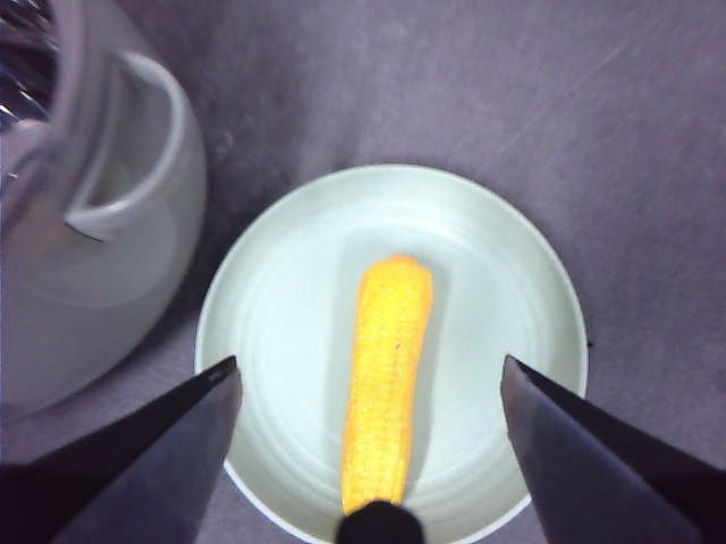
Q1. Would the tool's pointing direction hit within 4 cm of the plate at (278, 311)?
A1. No.

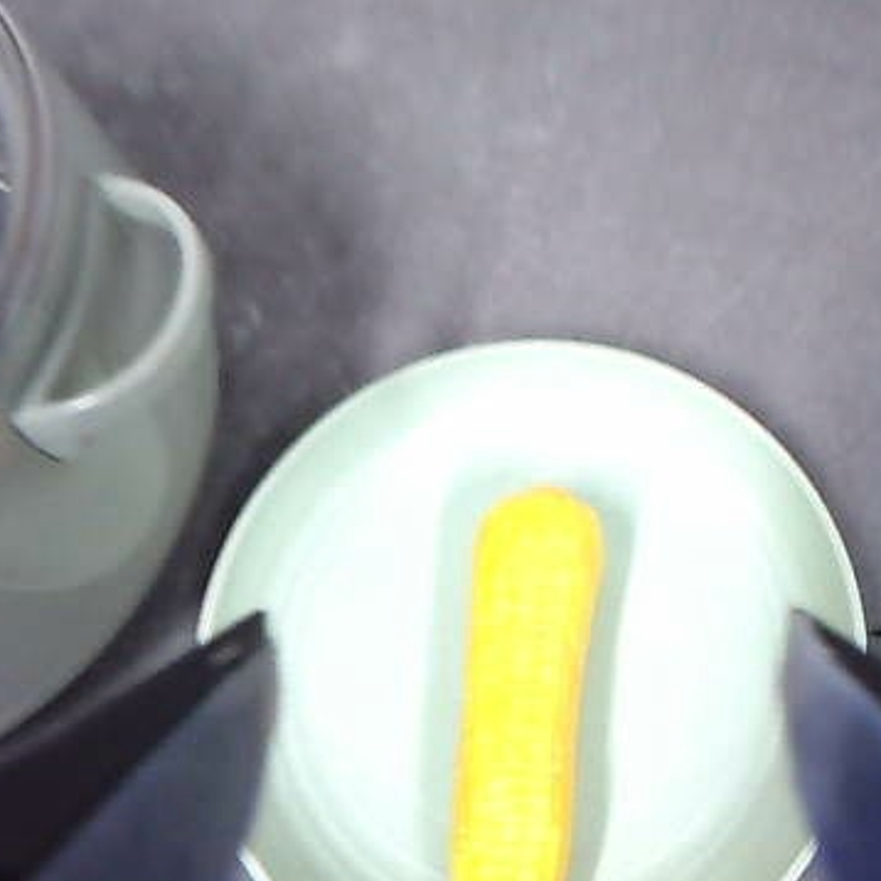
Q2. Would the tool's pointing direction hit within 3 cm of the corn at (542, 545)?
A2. No.

